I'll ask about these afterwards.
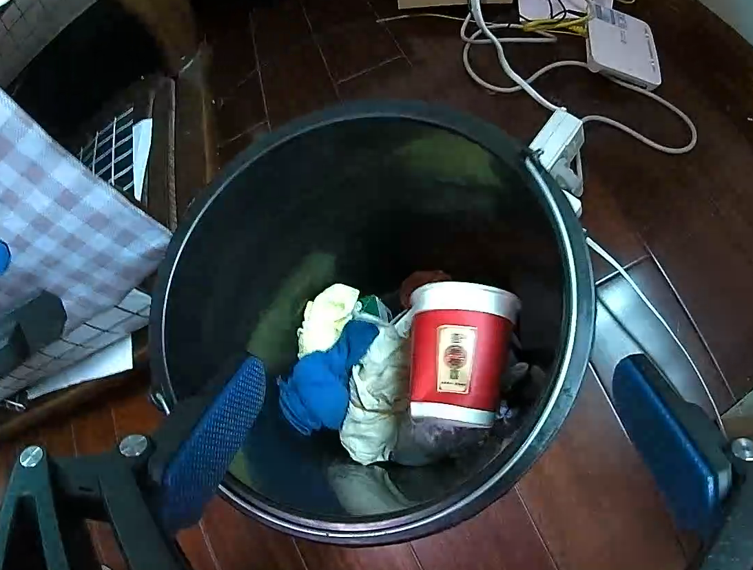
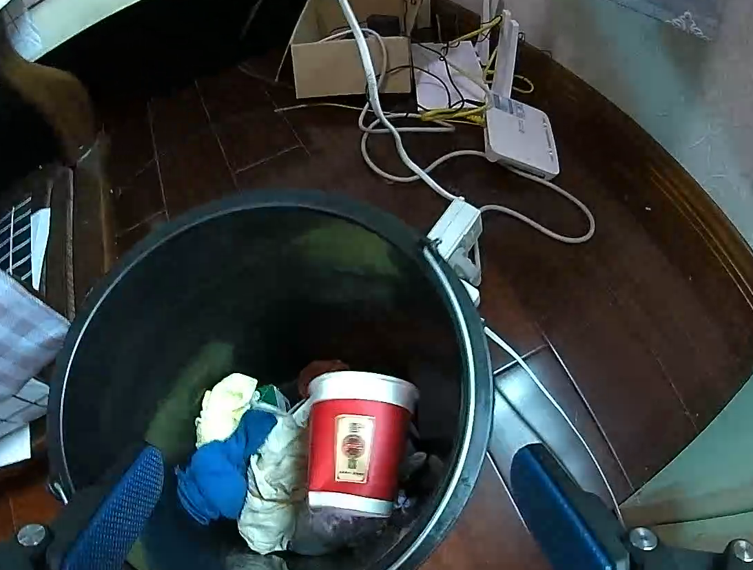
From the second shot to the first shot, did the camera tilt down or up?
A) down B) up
A

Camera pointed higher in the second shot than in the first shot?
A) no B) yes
B

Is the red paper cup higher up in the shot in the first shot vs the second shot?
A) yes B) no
A

